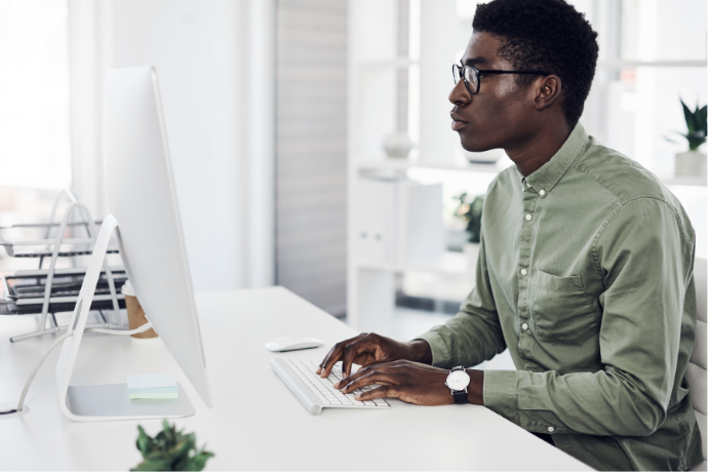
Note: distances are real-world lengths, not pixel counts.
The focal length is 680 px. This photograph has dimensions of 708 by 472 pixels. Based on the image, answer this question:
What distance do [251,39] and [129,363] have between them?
8.26 ft

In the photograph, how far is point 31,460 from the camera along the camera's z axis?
0.90m

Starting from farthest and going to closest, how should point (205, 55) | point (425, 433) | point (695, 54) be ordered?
point (205, 55)
point (695, 54)
point (425, 433)

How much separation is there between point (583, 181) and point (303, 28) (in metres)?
2.61

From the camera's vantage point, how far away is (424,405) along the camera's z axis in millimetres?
1096

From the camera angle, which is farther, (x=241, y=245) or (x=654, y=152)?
(x=241, y=245)

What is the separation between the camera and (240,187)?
11.8 ft

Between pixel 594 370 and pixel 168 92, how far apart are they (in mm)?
2582

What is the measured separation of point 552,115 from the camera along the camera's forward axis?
132cm

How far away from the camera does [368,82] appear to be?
2893mm

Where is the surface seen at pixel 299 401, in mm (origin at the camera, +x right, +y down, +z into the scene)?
(-89, 268, 1106)

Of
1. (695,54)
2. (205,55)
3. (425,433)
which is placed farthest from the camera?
(205,55)

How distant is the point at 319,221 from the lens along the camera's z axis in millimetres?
3721

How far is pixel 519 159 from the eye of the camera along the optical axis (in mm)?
1363

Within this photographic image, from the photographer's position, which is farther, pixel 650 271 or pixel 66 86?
pixel 66 86

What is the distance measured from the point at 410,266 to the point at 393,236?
5.6 inches

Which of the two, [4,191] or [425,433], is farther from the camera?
[4,191]

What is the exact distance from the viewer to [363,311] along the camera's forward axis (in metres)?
3.03

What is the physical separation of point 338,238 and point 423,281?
0.52 meters

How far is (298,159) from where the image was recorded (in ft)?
12.0

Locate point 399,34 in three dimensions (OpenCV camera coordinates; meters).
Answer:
(0.23, -1.03, 3.48)

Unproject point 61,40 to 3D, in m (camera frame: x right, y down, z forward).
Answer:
(-1.24, -0.82, 2.89)

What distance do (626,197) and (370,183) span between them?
66.7 inches
